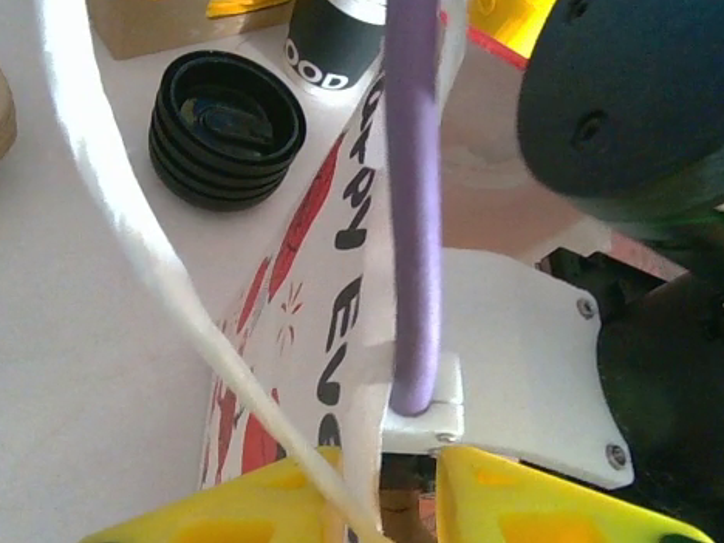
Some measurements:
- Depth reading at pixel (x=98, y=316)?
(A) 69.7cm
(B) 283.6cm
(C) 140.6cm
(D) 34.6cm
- D
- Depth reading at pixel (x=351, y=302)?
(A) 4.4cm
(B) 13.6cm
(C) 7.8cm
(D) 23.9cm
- B
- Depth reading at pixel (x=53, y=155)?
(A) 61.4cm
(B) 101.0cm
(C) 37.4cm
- C
